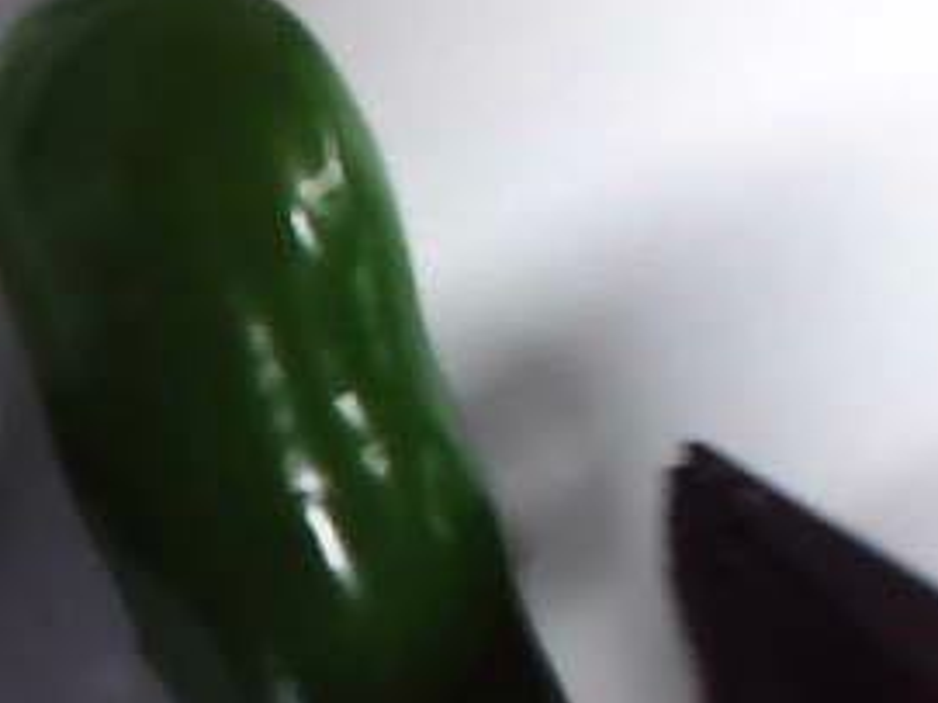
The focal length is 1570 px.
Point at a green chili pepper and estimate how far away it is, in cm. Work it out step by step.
Position in the image: (178, 192)
Edge pixels: (83, 508), (439, 374)
Apparent size = sqrt((439 - 83)^2 + (508 - 374)^2) = 380 px
Actual size: about 2.9 cm
Distance from the camera = focal length * actual size / apparent size = 1570 * 2.9 / 380 = 12.0 cm
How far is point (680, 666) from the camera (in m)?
0.15
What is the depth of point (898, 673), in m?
0.09
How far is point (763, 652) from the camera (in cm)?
11.0
